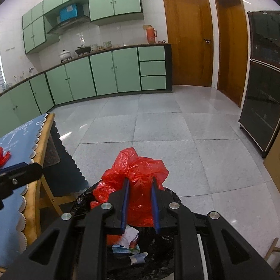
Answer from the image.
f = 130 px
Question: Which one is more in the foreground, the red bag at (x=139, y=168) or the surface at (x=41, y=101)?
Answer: The red bag at (x=139, y=168)

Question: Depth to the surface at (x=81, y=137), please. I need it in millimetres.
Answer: 1186 mm

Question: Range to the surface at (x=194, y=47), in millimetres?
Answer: 1852 mm

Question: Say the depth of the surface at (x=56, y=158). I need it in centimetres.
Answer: 55.7 cm

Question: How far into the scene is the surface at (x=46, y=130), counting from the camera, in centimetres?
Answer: 34.8 cm

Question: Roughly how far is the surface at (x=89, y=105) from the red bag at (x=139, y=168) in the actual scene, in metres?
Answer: 2.009 m

